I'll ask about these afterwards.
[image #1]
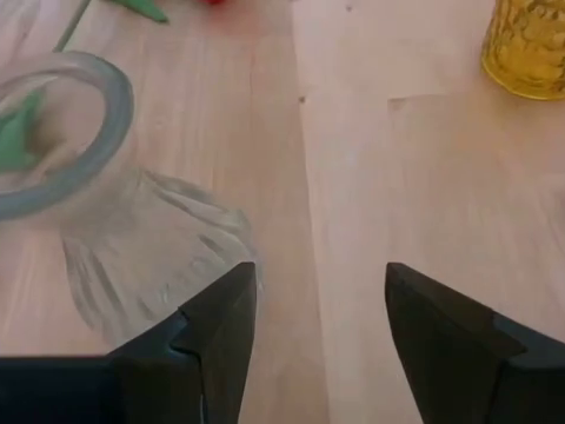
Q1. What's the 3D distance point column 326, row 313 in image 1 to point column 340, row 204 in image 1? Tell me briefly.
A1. My estimate is 0.052 metres.

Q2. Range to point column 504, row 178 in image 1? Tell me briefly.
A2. Somewhere near 0.175 metres.

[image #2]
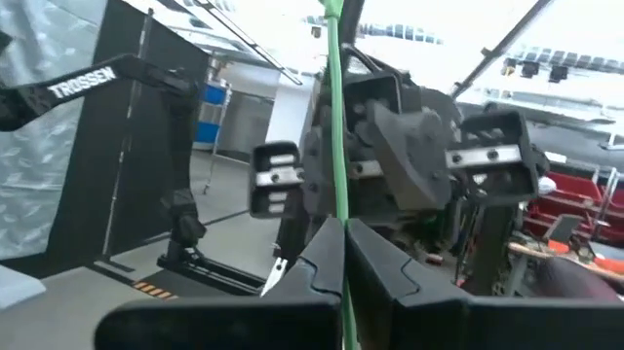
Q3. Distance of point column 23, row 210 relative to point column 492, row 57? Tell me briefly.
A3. Estimated: 3.652 metres.

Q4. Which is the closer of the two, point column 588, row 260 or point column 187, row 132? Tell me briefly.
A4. Point column 187, row 132, I think.

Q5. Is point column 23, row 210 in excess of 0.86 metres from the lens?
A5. Yes

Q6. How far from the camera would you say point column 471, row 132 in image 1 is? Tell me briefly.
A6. Estimated at 0.190 metres.

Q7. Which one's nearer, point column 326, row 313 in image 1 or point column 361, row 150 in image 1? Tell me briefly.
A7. I'd say point column 326, row 313 in image 1.

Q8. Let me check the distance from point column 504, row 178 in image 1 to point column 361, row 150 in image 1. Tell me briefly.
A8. It's about 0.067 metres.

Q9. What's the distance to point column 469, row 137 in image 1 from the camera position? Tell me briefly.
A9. 0.189 metres or so.

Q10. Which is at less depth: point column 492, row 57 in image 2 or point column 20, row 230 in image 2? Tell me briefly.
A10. The nearer one is point column 20, row 230 in image 2.

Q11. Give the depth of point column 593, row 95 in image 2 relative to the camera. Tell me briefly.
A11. Depth: 3.894 metres.

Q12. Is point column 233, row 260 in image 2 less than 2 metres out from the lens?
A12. No

